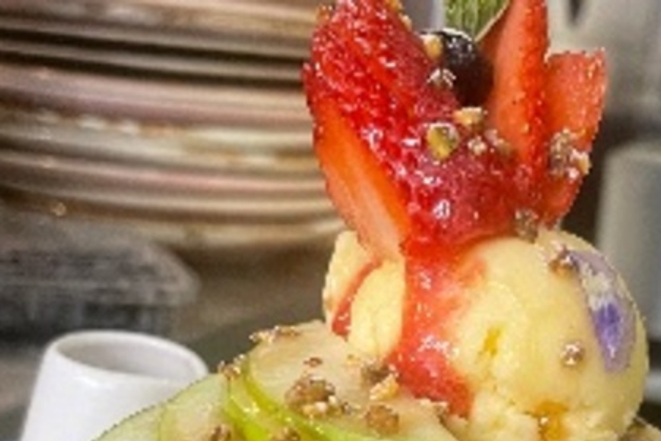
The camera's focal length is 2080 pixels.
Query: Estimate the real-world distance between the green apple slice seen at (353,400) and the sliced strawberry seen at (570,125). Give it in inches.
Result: 2.8 in
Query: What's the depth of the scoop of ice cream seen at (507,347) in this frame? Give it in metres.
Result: 0.387 m
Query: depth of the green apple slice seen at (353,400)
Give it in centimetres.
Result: 38.1 cm
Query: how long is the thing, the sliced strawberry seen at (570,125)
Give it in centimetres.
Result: 3.3 cm
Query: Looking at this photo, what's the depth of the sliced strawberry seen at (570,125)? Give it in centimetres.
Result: 40.1 cm
